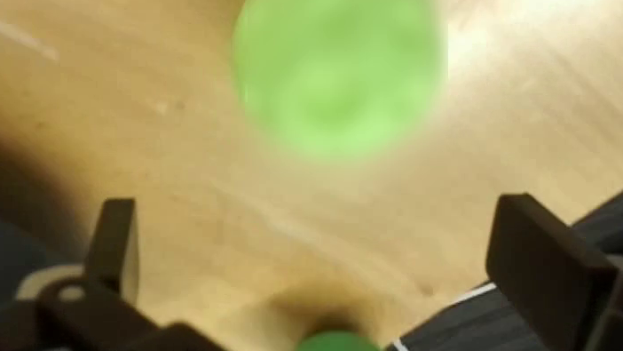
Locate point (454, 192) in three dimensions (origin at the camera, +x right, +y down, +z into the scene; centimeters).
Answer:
(5.8, 0.7, 28.1)

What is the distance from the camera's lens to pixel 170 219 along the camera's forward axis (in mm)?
280

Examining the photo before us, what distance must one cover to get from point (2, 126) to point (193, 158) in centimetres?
7.8

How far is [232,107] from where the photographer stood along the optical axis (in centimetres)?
25.2

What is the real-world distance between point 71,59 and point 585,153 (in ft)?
0.673

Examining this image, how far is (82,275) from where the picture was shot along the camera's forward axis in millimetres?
114

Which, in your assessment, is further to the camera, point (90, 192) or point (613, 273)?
point (90, 192)

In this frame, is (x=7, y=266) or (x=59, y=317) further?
(x=7, y=266)

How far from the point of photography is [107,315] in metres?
0.100

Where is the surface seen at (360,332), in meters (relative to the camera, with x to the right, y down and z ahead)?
(0.024, 0.078, 0.327)

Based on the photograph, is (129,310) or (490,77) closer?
(129,310)

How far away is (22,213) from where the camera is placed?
23.4 cm

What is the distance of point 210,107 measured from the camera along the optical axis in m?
0.250

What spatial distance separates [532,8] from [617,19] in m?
0.031

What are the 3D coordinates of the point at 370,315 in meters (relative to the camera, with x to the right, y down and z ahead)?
(0.028, 0.068, 0.320)

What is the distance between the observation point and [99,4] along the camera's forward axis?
0.225 metres

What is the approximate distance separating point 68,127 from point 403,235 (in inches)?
5.84

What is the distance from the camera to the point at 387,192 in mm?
277

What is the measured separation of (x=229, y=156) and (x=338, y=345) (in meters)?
0.115

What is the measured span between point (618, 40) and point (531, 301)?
0.144 meters

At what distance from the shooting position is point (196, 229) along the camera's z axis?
0.283m
